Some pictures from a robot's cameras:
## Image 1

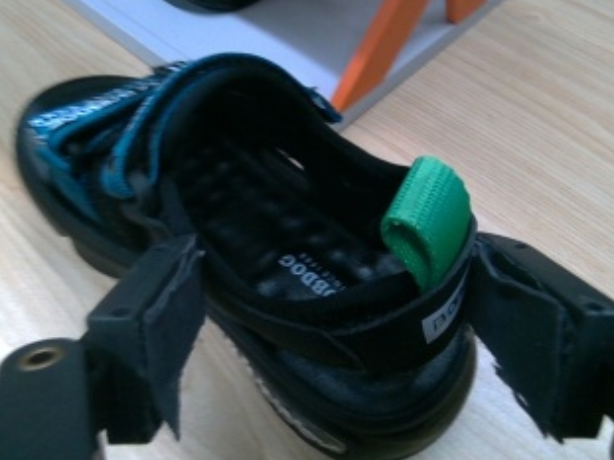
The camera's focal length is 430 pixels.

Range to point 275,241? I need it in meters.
0.129 meters

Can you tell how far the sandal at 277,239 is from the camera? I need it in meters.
0.129 meters

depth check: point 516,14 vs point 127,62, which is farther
Point 516,14

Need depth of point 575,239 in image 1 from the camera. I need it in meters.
0.191 meters

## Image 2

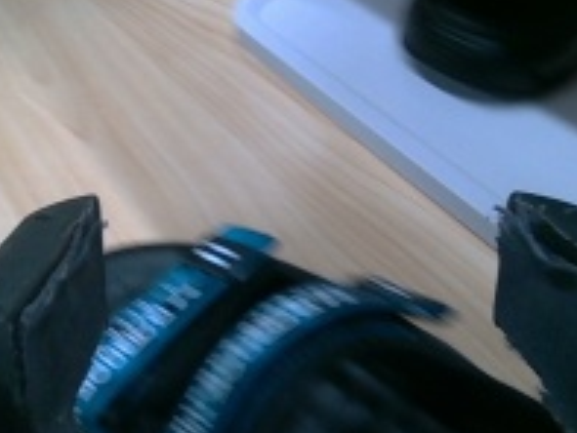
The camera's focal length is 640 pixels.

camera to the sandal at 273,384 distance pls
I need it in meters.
0.119 meters

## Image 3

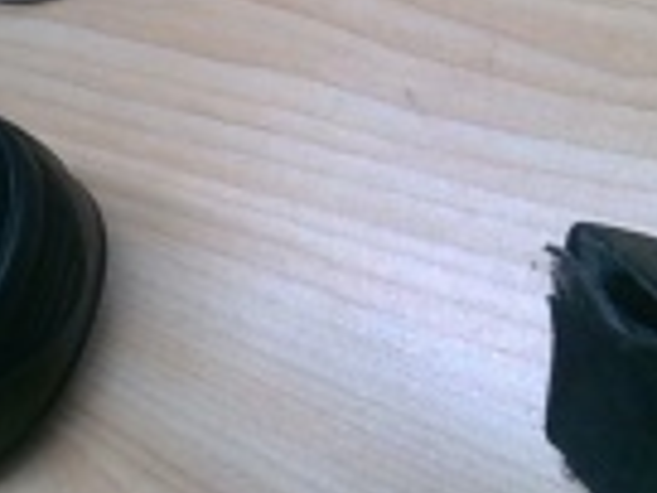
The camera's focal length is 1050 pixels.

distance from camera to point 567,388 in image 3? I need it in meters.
0.103 meters

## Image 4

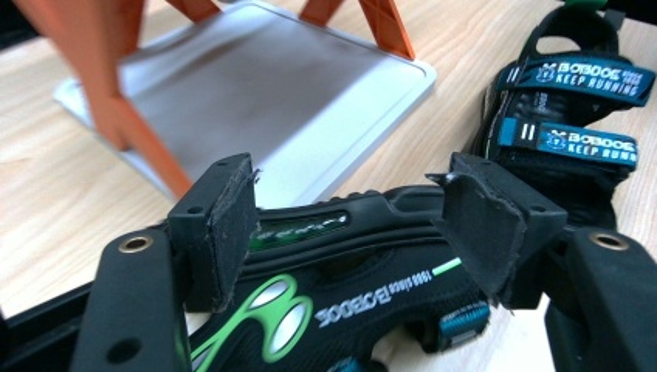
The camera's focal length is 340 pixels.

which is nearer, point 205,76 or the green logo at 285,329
The green logo at 285,329

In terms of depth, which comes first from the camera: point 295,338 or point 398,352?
Point 295,338

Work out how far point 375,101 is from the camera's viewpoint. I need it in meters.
0.284 meters

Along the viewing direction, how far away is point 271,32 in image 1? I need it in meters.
0.240 meters

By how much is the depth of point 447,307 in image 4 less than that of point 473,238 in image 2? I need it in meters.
0.085 meters

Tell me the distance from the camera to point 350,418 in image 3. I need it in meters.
0.182 meters

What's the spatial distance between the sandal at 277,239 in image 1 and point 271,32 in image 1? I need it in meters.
0.159 meters

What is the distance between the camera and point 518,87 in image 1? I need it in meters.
0.242 meters

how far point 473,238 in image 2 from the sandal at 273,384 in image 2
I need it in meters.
0.133 meters

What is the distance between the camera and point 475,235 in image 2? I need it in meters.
0.231 meters

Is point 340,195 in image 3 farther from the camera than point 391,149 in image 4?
No

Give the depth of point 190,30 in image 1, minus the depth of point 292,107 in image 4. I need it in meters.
-0.043 meters

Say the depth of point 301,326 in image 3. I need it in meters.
0.191 meters

